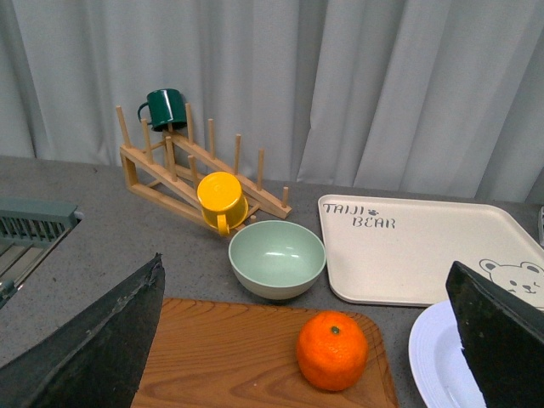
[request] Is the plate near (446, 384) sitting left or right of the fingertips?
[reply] Right, that's it.
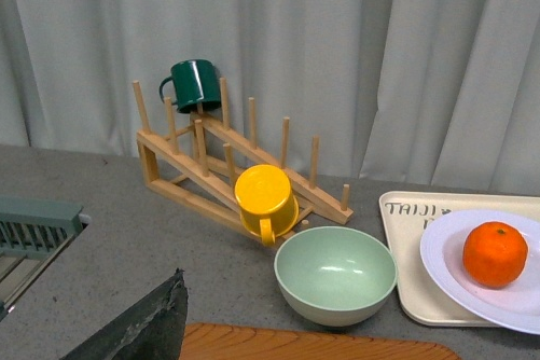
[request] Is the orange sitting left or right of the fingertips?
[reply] Right, that's it.
